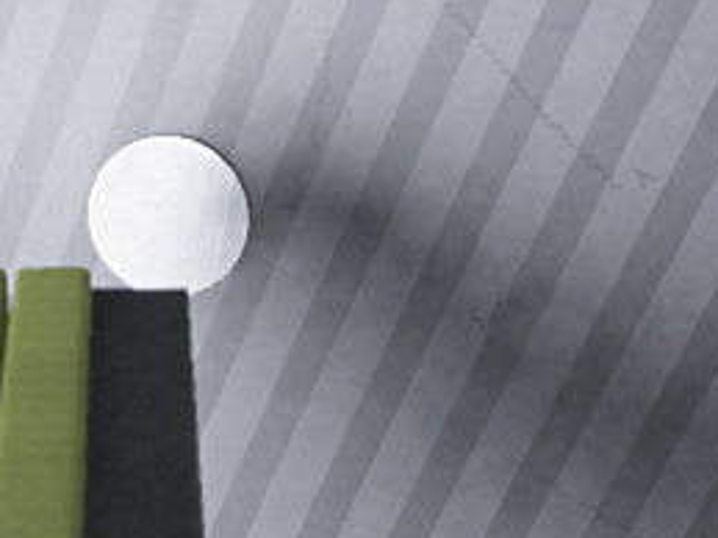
What distance separates the coin at column 170, row 212 from the camera in centimetres? 15.6 cm
Camera distance of the surface at column 658, row 73 in centimetres? 15.1 cm
Roughly how far is the coin at column 170, row 212 from the surface at column 655, row 320 in the actual scene in centimetres? 6.1 cm
please estimate depth for the surface at column 478, row 90
I need it in centimetres. 15.3 cm
Give me the range from the camera to the surface at column 206, row 256. I need it in centimetres. 15.7 cm
